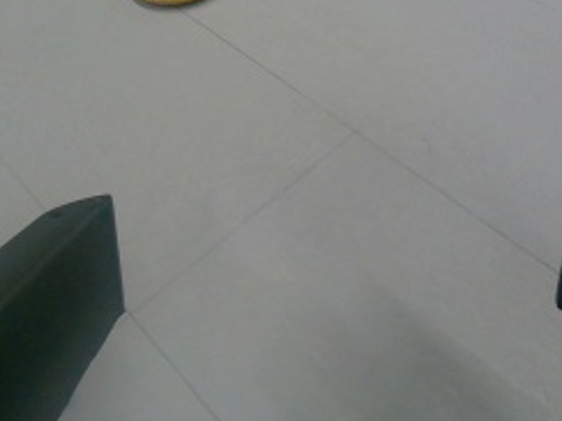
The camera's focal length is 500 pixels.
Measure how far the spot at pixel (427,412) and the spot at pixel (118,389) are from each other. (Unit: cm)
7.7 centimetres
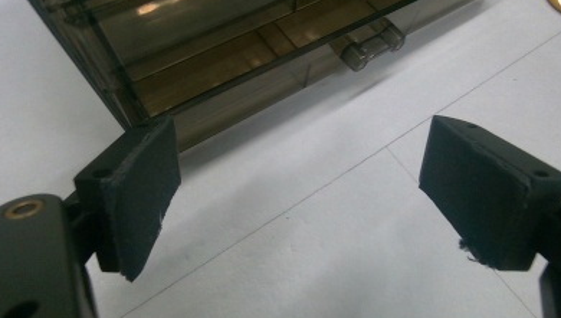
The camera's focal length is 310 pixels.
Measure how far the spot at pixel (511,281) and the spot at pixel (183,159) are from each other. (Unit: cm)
14.9 centimetres
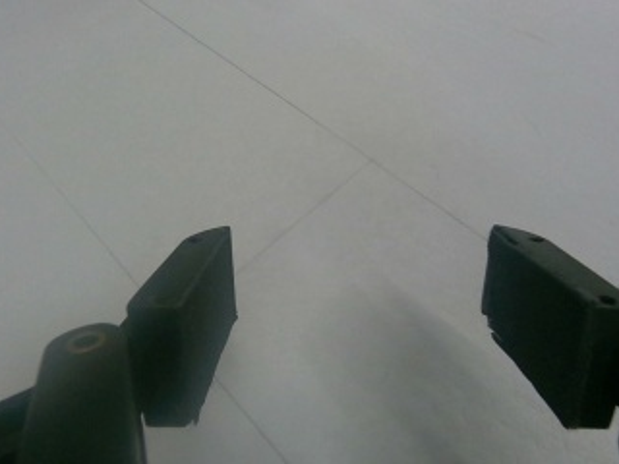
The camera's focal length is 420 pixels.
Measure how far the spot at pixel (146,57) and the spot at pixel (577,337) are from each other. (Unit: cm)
20.7 centimetres
